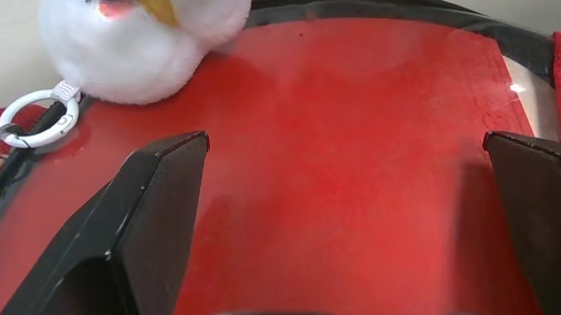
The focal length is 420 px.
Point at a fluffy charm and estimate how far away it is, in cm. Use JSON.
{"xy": [130, 51], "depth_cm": 13.0}
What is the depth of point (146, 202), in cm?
6.8
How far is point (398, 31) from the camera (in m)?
0.15
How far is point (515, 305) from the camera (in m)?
0.08
